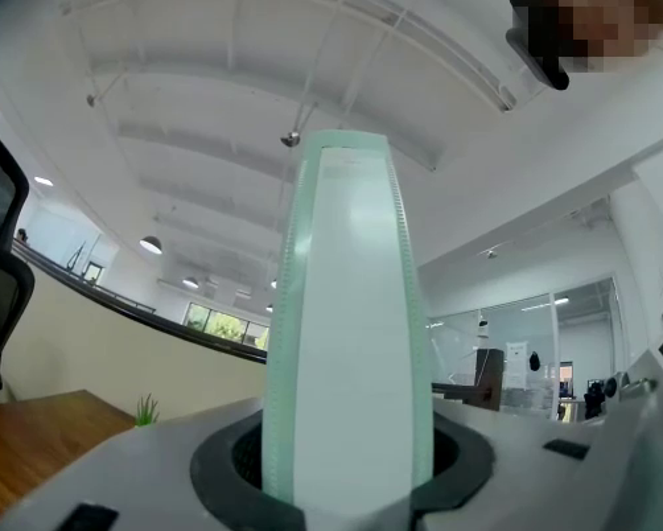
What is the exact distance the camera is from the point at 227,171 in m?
3.207

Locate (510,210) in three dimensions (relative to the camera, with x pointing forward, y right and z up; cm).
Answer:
(116.6, 131.0, 45.3)

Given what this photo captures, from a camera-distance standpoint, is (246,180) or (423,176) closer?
(423,176)

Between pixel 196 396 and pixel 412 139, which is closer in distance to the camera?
pixel 196 396

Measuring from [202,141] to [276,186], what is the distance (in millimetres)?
1473

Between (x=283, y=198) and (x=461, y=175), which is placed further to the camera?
(x=283, y=198)

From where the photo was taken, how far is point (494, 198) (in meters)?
1.335

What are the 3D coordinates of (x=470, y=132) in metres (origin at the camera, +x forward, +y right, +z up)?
(1.801, 1.536, 1.567)

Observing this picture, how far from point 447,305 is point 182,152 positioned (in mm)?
5678

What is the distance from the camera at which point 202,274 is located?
543.7cm

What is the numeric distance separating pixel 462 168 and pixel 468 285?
2339 millimetres

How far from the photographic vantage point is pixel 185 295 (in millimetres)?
5182

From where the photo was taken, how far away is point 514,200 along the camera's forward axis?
1.148 m

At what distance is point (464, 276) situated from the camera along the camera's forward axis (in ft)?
11.146

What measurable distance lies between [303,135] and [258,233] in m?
2.512

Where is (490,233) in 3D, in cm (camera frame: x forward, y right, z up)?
(131.2, 123.6, 29.1)

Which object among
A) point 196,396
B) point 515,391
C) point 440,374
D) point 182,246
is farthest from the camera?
point 182,246

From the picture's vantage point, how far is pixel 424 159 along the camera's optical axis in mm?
2274

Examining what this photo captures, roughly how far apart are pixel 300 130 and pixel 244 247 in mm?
3559

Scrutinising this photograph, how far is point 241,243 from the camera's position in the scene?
482.9 cm

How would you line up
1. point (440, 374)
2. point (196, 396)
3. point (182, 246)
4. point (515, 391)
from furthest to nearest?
point (182, 246)
point (440, 374)
point (515, 391)
point (196, 396)

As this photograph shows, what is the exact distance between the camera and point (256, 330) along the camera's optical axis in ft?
18.637

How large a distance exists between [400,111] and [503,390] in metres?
3.867
